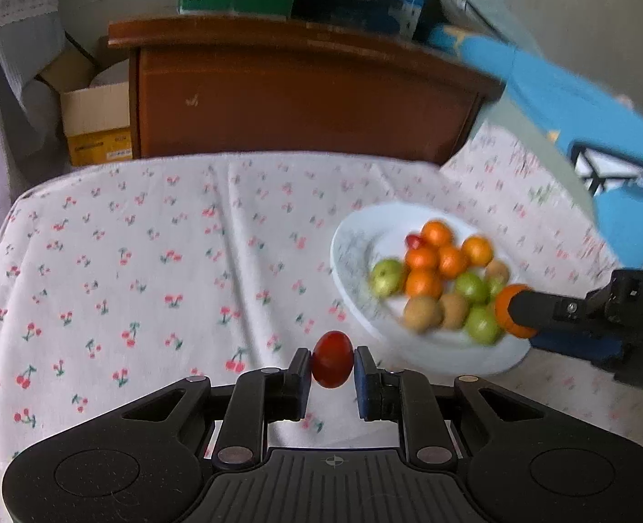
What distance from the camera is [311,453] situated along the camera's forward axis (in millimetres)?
60

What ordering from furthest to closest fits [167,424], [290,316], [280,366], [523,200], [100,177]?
[523,200], [100,177], [290,316], [280,366], [167,424]

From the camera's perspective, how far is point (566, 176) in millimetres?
309

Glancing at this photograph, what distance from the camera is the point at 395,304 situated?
26.0 centimetres

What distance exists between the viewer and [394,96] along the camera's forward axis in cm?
37.8

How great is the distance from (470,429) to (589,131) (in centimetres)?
38.0

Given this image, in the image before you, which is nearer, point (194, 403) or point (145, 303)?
point (194, 403)

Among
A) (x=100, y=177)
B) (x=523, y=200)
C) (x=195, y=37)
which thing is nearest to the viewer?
(x=195, y=37)

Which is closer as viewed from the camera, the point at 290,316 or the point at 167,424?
the point at 167,424

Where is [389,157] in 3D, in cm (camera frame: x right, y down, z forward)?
(9.3, -14.5, 45.0)

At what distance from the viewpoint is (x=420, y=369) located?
22.6 cm

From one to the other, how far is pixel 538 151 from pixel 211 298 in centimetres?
40.1

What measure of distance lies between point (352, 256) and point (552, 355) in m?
0.21

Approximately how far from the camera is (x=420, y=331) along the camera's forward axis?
237 millimetres

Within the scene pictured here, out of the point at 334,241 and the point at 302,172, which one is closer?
the point at 334,241

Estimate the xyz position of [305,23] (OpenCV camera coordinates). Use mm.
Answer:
(-18, -238, 279)

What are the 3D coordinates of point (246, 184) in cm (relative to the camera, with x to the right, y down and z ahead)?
(-7.8, -8.0, 34.1)

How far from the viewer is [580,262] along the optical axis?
0.30m

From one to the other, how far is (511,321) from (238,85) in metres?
0.33

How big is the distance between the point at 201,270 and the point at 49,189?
223mm

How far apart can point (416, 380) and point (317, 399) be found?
0.398ft

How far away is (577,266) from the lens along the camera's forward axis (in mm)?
303

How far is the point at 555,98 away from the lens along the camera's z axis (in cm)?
30.8
